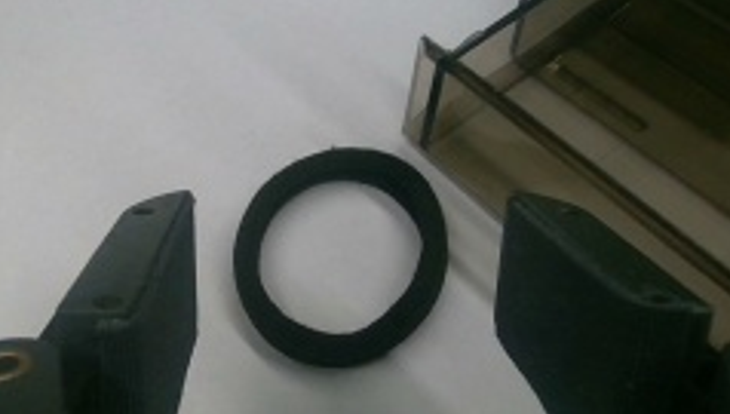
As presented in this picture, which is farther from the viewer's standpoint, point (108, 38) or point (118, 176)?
point (108, 38)

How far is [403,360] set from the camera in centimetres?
12.7

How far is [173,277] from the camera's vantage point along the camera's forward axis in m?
0.078

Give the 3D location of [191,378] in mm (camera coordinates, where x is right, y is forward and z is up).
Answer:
(-32, 120, -32)

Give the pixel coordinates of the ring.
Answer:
[338, 256]

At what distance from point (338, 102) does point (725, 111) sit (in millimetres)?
92

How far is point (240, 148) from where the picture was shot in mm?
147

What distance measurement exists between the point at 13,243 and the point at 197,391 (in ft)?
0.163

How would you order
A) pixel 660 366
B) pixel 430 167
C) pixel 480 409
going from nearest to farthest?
1. pixel 660 366
2. pixel 480 409
3. pixel 430 167

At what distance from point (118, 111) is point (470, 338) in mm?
92

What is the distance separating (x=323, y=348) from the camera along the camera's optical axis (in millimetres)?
124

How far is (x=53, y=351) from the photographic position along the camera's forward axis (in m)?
0.058

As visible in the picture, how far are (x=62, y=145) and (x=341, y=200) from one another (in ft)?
0.209

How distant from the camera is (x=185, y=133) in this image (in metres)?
0.148

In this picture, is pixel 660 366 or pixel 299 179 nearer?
pixel 660 366

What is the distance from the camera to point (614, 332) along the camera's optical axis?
72mm

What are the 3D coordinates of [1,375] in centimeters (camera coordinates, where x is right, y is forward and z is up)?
(-3.3, 5.6, -1.5)

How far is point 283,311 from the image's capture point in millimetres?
128
